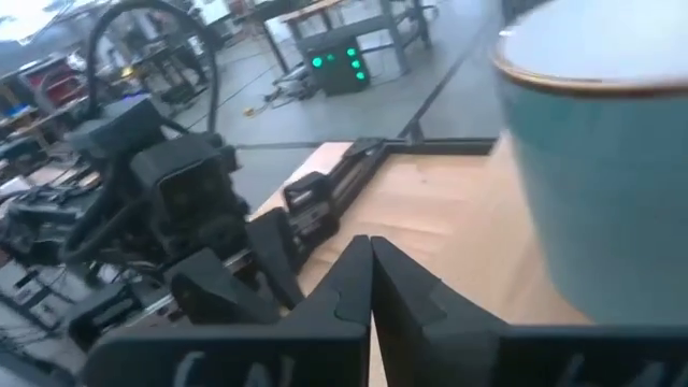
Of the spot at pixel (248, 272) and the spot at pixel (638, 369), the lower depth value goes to the spot at pixel (638, 369).
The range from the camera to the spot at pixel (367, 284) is seventy-three millimetres.
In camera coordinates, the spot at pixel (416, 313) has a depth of sixty-three millimetres.
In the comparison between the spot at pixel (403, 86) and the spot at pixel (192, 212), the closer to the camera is the spot at pixel (192, 212).
